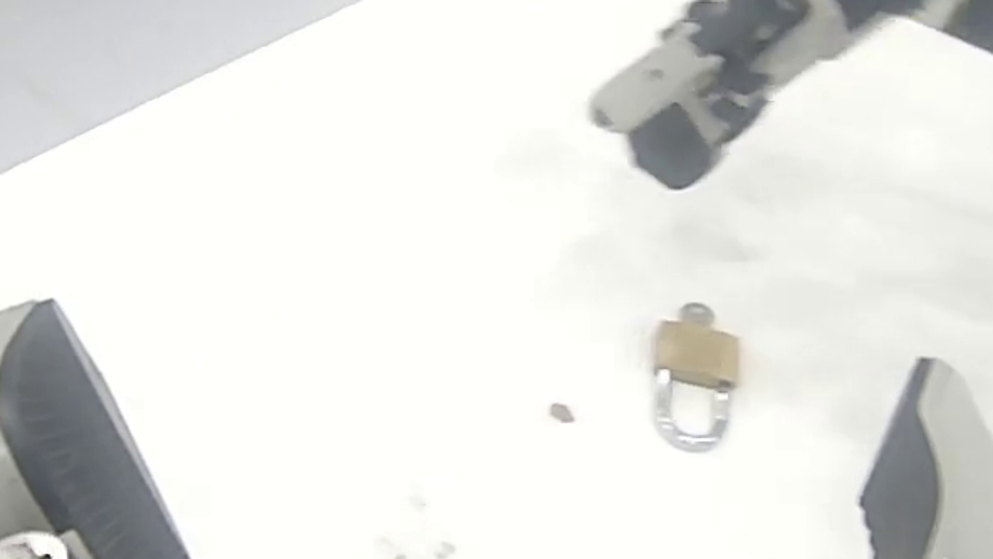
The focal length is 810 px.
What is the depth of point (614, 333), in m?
0.44
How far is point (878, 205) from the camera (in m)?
0.54
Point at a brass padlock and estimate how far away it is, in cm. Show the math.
Location: (695, 355)
Endpoints: (655, 376), (737, 376)
Size in the image = 737 - 655 = 82 px
True size ≈ 4.3 cm
Depth = focal length * true size / size in the image = 810 * 4.3 / 82 = 42.5 cm
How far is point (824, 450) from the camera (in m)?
0.40
